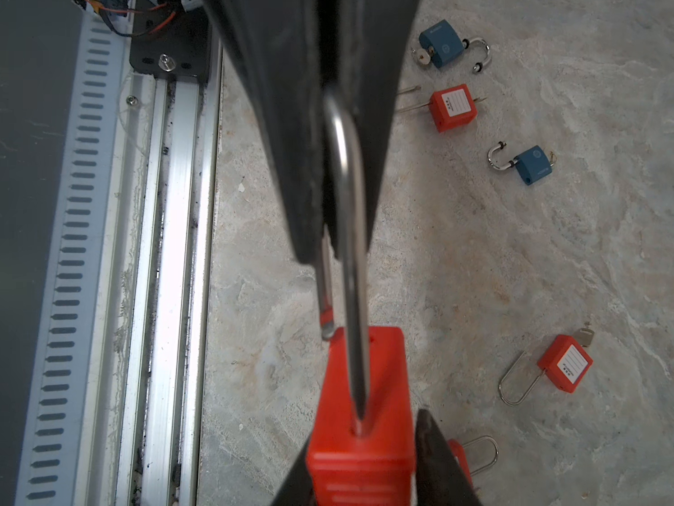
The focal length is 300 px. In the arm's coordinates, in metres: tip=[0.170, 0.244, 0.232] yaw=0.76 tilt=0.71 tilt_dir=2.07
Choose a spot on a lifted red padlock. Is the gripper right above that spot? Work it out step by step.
Lifted red padlock: at (360, 433)
Going straight down, the gripper lands at: (364, 431)
Offset right in the image ≈ -0.009 m
Offset up in the image ≈ 0.010 m
Image right, in the arm's axes = (cos(yaw), sin(yaw)) = (cos(0.76), sin(0.76)) = (0.725, 0.689)
Image up, in the arm's axes = (-sin(yaw), cos(yaw)) = (-0.689, 0.725)
Move = offset right × image right + offset up × image up = -0.009 × (0.725, 0.689) + 0.010 × (-0.689, 0.725) = (-0.013, 0.001) m
Target = tip + move = (0.170, 0.244) + (-0.013, 0.001) = (0.157, 0.245) m
Distance to move = √((-0.013)² + 0.001²) = 0.013 m
Lined up (within 0.02 m)? 0.013 < 0.02, so yes
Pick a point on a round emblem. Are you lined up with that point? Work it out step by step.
Round emblem: at (537, 155)
Going straight down, the gripper lands at: (364, 431)
Offset right in the image ≈ 0.263 m
Offset up in the image ≈ 0.223 m
Image right, in the arm's axes = (cos(yaw), sin(yaw)) = (cos(0.76), sin(0.76)) = (0.725, 0.689)
Image up, in the arm's axes = (-sin(yaw), cos(yaw)) = (-0.689, 0.725)
Move = offset right × image right + offset up × image up = 0.263 × (0.725, 0.689) + 0.223 × (-0.689, 0.725) = (0.037, 0.343) m
Target = tip + move = (0.170, 0.244) + (0.037, 0.343) = (0.207, 0.587) m
Distance to move = √(0.037² + 0.343²) = 0.345 m
Lined up (within 0.02 m)? 0.345 ≥ 0.02, so no
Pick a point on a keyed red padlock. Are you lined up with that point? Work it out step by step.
Keyed red padlock: at (565, 363)
Going straight down, the gripper lands at: (364, 431)
Offset right in the image ≈ 0.272 m
Offset up in the image ≈ -0.009 m, after correcting for the viewing angle (in raw pixels, the point is above the landing spot)
Image right, in the arm's axes = (cos(yaw), sin(yaw)) = (cos(0.76), sin(0.76)) = (0.725, 0.689)
Image up, in the arm's axes = (-sin(yaw), cos(yaw)) = (-0.689, 0.725)
Move = offset right × image right + offset up × image up = 0.272 × (0.725, 0.689) + (-0.009) × (-0.689, 0.725) = (0.203, 0.181) m
Target = tip + move = (0.170, 0.244) + (0.203, 0.181) = (0.373, 0.425) m
Distance to move = √(0.203² + 0.181²) = 0.272 m
Lined up (within 0.02 m)? 0.272 ≥ 0.02, so no
